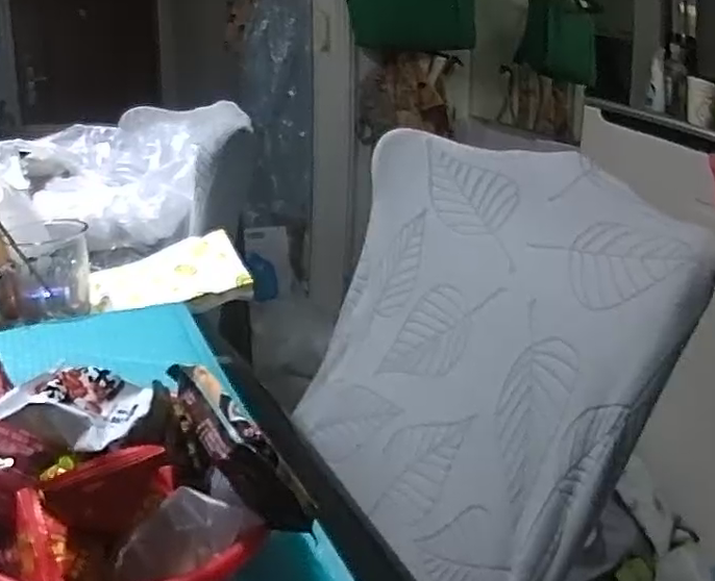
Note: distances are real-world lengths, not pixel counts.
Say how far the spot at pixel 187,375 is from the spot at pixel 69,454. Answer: 7.4 cm
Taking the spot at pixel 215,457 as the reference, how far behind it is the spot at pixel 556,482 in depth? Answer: 27.2 cm
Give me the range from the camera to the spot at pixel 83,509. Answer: 23.4 cm
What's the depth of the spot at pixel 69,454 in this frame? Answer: 25.9 cm
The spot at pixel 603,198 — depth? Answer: 60.9 cm
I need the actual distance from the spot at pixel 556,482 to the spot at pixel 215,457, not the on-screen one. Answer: 37.3 cm
